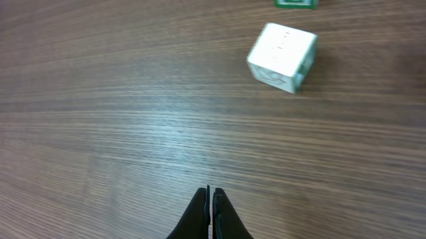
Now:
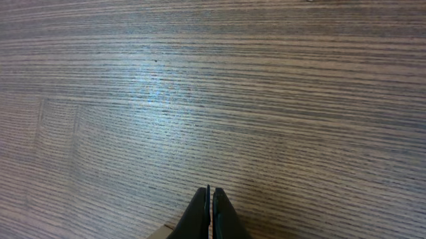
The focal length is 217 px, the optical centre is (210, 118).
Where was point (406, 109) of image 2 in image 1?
[368, 177]
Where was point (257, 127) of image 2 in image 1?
[256, 187]
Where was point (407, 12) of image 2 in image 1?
[361, 105]
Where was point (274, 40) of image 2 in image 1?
[268, 120]
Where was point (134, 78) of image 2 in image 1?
[163, 144]
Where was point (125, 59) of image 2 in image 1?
[158, 129]
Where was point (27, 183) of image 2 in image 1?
[73, 226]
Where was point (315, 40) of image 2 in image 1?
[297, 122]
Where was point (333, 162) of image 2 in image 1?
[316, 218]
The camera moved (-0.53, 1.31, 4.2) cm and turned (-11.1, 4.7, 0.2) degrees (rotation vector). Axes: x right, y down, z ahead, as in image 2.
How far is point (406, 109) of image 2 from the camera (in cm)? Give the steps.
In image 1: (368, 177)
Lens distortion: small
Without the rotation = (368, 177) rotated by (11.1, -4.7, -0.2) degrees = (338, 131)
Shift in x = 338 - 406 = -68 px
Pixels from centre = 338 - 210 = 128 px
Depth = (focal length × move right - pixels from centre × move ahead) / shift = (217 × (-0.53) - 128 × 4.2) / (-68) = (-115.01 - 537.6) / (-68) = -652.61 / (-68) = 9.6 cm
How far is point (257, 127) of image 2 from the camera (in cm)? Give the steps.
In image 1: (256, 187)
Lens distortion: small
Without the rotation = (256, 187) rotated by (11.1, -4.7, -0.2) degrees = (236, 142)
Shift in x = 236 - 257 = -21 px
Pixels from centre = 236 - 210 = 26 px
Depth = (focal length × move right - pixels from centre × move ahead) / shift = (217 × (-0.53) - 26 × 4.2) / (-21) = (-115.01 - 109.2) / (-21) = -224.21 / (-21) = 10.7 cm
